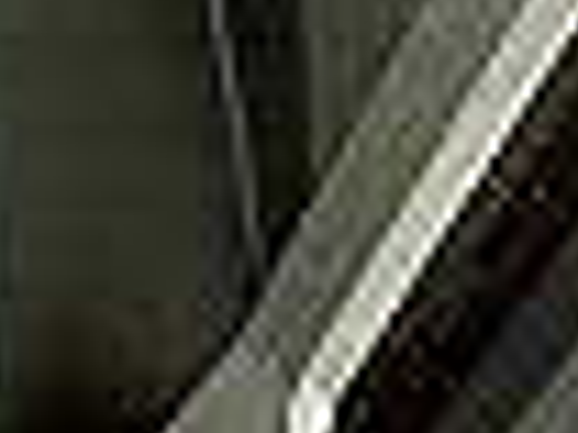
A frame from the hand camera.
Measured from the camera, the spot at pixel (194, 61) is 17.5 in away.
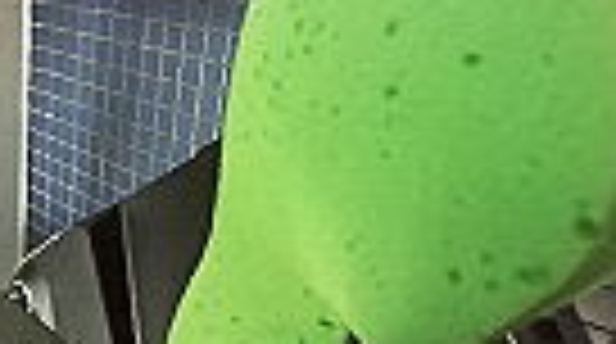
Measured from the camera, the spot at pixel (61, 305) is 20.3 in away.
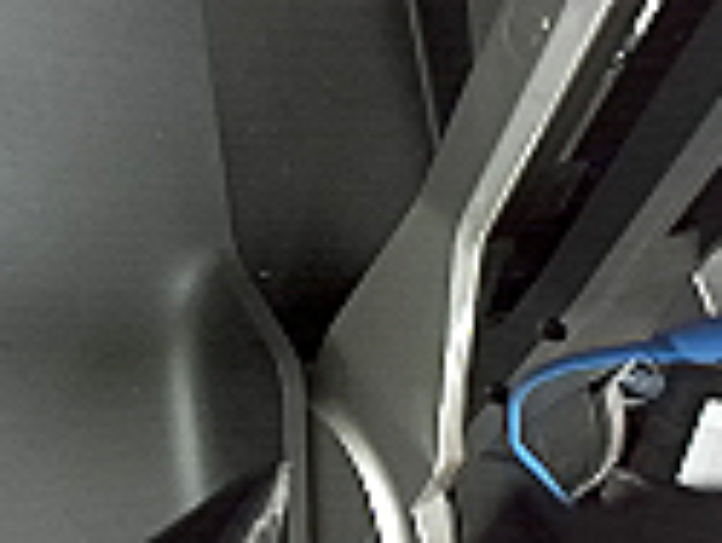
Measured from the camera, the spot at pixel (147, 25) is 8.5 in away.
